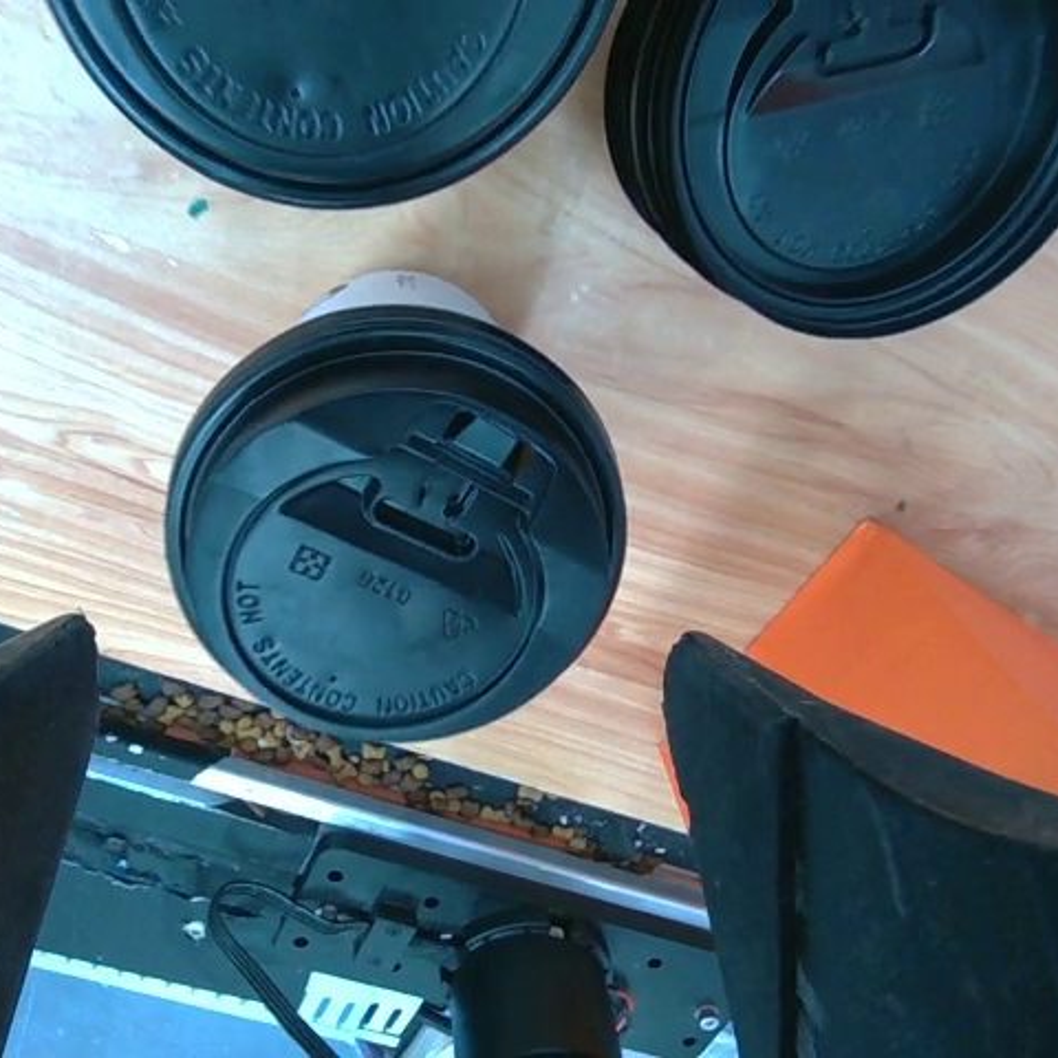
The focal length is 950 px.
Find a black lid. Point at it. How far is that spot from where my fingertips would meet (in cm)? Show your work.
Where the fingertips would meet: pixel (378, 638), depth ≈ 14.9 cm
Black lid: pixel (395, 508), depth ≈ 17.0 cm
Ahead = object depth − fingertip depth = 17.0 − 14.9 = 2.1 cm
Right of the fingertips ≈ 0.2 cm
Down from the fingertips ≈ -2.1 cm
Straight-line distance = √(ahead² + right² + down²) = √(2.1² + 0.2² + (-2.1)²) = 3.0 cm
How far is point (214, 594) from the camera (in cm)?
17.7
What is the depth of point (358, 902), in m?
0.377
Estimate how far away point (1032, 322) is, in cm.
27.7
